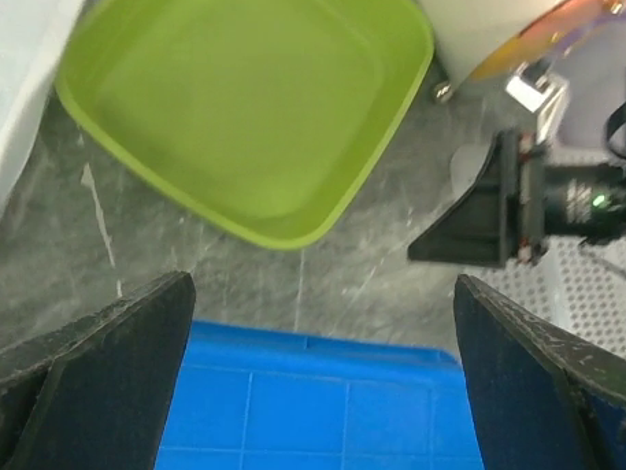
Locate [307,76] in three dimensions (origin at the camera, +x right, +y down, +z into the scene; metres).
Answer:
(-0.006, -0.183, 0.613)

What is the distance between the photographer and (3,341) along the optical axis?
0.446m

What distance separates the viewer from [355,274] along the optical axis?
0.575m

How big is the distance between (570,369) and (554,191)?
326 millimetres

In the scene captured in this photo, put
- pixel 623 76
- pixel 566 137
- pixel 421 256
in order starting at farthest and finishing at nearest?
pixel 566 137 → pixel 623 76 → pixel 421 256

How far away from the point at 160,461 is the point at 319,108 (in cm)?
40.1

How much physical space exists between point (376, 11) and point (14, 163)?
0.432 meters

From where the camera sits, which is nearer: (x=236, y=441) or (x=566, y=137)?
(x=236, y=441)

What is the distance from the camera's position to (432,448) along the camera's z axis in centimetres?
41.7

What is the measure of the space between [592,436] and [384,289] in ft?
1.673

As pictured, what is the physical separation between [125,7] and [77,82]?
0.085 m

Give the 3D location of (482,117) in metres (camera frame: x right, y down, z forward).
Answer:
(0.228, -0.158, 0.703)

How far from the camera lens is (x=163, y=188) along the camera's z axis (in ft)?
1.434

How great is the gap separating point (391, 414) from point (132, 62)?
411mm

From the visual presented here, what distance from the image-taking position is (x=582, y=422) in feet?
0.257

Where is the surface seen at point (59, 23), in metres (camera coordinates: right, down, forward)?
(-0.177, -0.148, 0.379)

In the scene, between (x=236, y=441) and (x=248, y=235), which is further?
(x=248, y=235)

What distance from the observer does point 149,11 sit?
53.6 centimetres

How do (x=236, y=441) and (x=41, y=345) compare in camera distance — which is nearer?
(x=41, y=345)

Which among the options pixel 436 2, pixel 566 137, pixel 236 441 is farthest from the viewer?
pixel 566 137

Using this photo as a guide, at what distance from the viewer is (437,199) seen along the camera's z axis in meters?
0.641

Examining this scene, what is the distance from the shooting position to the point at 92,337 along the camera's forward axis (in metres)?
0.104

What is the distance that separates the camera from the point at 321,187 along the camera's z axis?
0.582 metres
